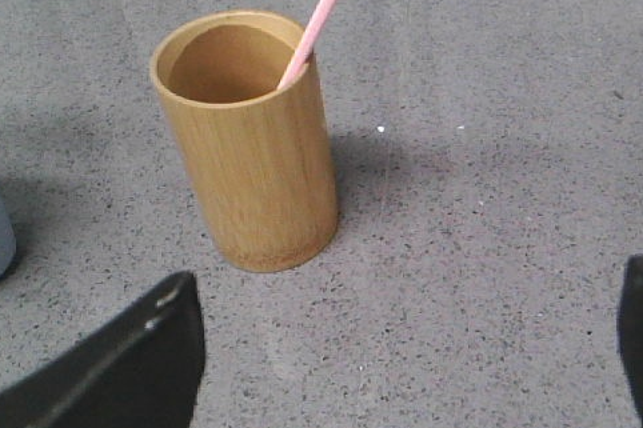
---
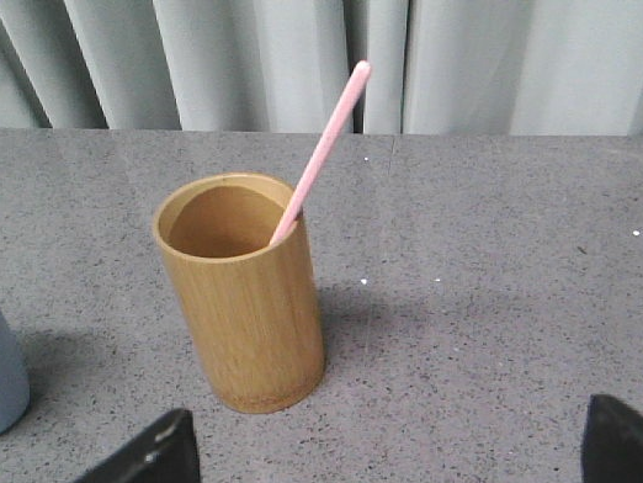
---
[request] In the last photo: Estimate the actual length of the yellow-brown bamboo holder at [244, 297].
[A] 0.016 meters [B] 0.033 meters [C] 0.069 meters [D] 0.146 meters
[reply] D
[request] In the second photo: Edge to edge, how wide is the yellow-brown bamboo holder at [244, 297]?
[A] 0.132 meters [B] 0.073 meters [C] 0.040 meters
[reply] B
